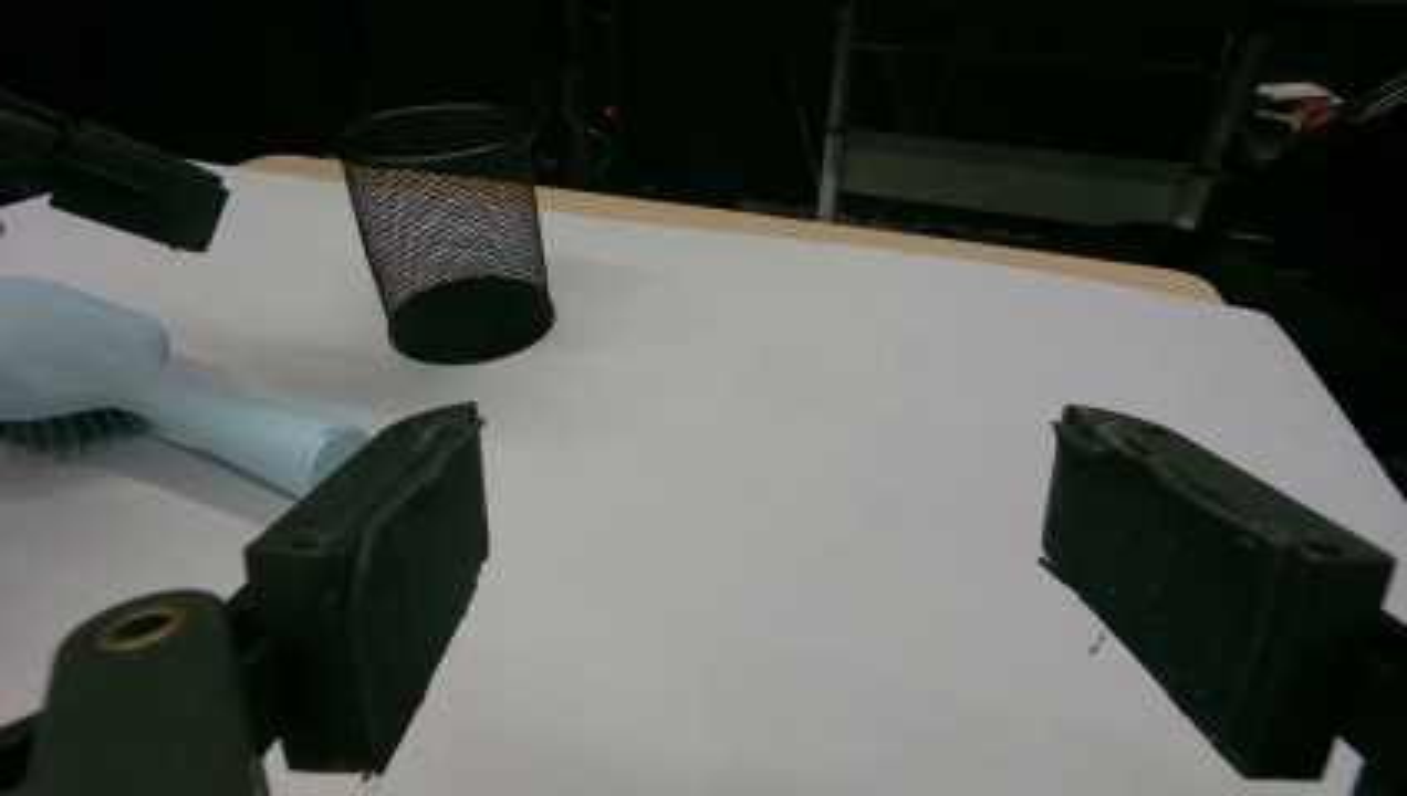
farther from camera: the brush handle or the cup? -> The cup.
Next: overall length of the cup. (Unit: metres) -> Approximately 0.128 meters.
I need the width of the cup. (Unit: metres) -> Approximately 0.076 meters.
